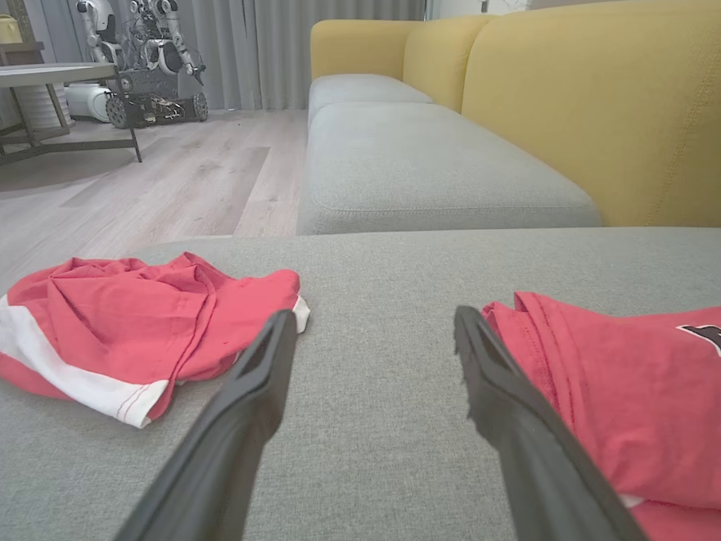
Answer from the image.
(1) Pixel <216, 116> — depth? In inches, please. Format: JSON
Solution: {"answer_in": 129.6}
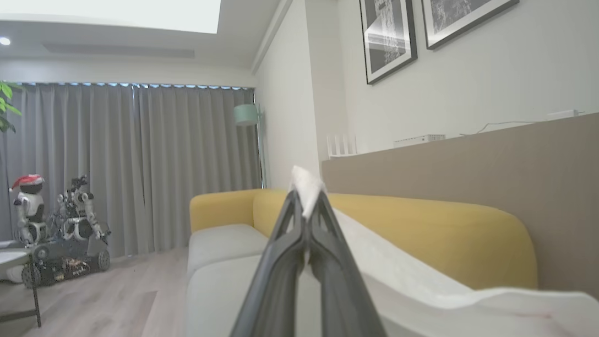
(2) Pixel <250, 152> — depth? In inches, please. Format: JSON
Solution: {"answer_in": 149.8}
